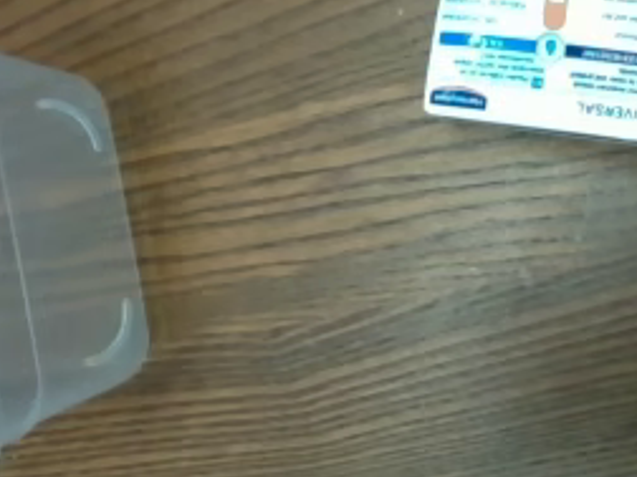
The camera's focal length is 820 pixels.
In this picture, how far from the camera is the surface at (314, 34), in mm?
It's about 281 millimetres away.
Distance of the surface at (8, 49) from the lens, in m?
The camera is 0.323 metres from the surface at (8, 49).
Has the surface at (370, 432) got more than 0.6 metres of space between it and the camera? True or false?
False.
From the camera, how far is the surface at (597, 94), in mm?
That's 215 millimetres.
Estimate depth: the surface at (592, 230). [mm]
Close to 252 millimetres.
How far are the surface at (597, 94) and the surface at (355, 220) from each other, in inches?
I'd say 3.8 inches.
